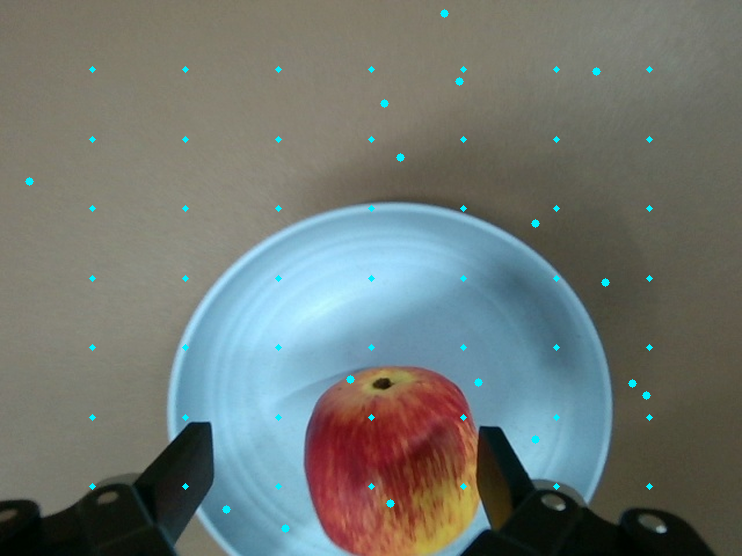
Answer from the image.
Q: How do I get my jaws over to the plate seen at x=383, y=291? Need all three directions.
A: Right by 14 mm, up by 54 mm, forward by 53 mm.
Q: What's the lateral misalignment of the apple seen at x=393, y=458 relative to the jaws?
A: Right by 17 mm.
